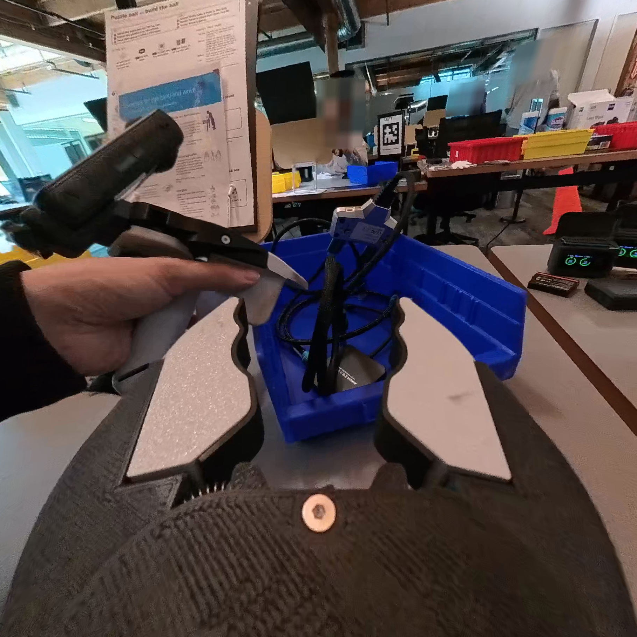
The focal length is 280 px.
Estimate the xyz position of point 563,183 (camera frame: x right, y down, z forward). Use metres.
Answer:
(1.257, -0.693, 1.440)

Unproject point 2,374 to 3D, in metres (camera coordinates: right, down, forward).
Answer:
(-0.168, 0.030, 0.151)

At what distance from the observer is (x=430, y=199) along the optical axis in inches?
72.54

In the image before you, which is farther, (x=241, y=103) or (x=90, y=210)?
(x=241, y=103)

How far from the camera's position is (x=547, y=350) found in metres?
0.312

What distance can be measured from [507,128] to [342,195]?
1.892 m

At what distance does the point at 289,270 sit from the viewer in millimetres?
233

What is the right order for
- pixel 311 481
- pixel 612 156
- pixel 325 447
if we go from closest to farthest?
1. pixel 311 481
2. pixel 325 447
3. pixel 612 156

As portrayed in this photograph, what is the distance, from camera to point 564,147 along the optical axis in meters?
1.391

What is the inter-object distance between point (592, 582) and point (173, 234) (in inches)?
8.77

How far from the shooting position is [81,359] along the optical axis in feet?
0.552

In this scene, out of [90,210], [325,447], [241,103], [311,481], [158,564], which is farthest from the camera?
[241,103]

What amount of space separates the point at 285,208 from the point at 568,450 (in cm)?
181.7

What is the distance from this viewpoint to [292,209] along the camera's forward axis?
179.5cm

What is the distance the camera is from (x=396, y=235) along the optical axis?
264 mm

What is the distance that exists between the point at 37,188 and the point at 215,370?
4515 millimetres

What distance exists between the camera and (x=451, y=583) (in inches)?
1.67

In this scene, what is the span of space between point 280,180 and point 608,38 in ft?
23.495

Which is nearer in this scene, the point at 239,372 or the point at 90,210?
the point at 239,372

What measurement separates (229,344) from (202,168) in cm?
52.1

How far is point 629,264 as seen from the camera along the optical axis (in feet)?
1.494

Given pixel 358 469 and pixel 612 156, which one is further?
pixel 612 156

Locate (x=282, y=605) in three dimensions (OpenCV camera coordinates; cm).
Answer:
(-0.5, 4.1, 4.1)
